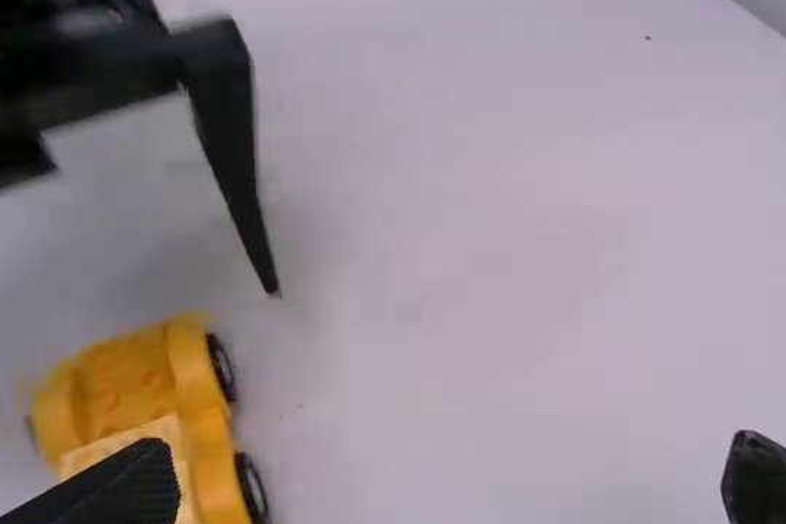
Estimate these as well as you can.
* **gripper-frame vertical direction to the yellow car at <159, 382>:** down
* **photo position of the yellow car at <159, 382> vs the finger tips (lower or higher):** higher
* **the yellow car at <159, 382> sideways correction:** left by 9.6 centimetres
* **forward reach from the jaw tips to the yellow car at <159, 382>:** 8.2 centimetres
